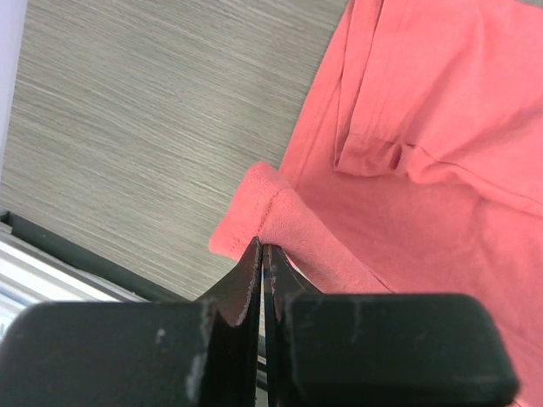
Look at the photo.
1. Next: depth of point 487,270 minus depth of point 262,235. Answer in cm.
around 12.4 cm
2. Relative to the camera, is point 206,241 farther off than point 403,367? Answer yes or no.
yes
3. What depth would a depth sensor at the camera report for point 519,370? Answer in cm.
around 29.2 cm
